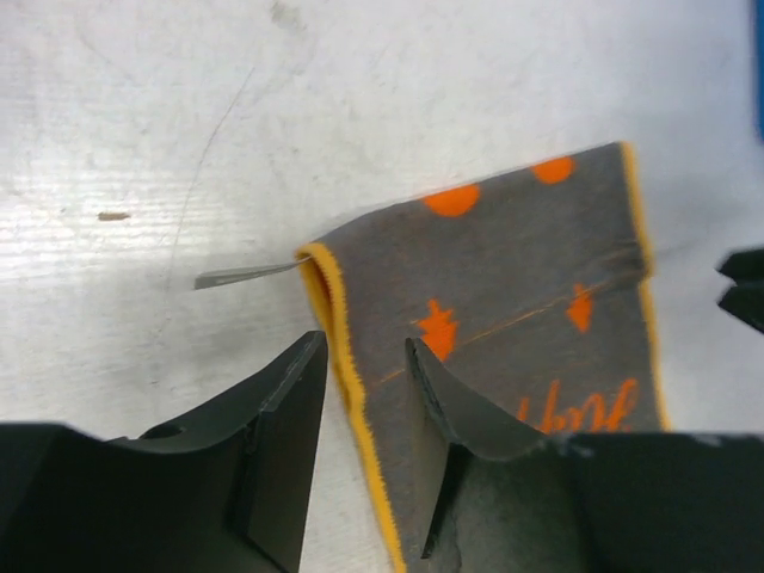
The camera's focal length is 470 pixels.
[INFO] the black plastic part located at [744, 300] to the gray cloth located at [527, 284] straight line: 118 mm
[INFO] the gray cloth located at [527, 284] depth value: 305 mm
